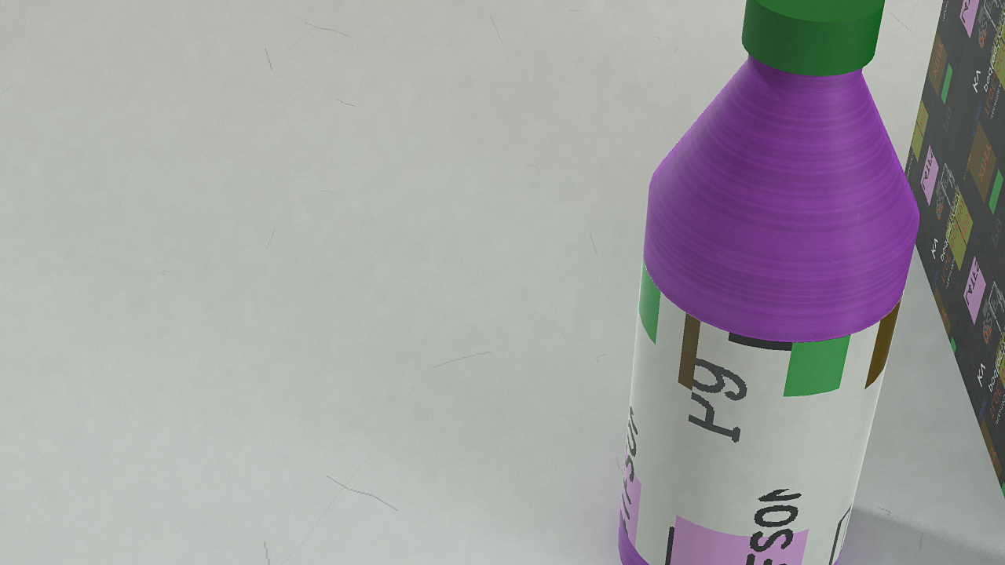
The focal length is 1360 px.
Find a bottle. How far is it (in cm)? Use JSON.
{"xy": [767, 302], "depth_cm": 31.5}
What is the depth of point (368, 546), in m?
0.414
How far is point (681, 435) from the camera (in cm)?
35.2
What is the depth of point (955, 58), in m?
0.493
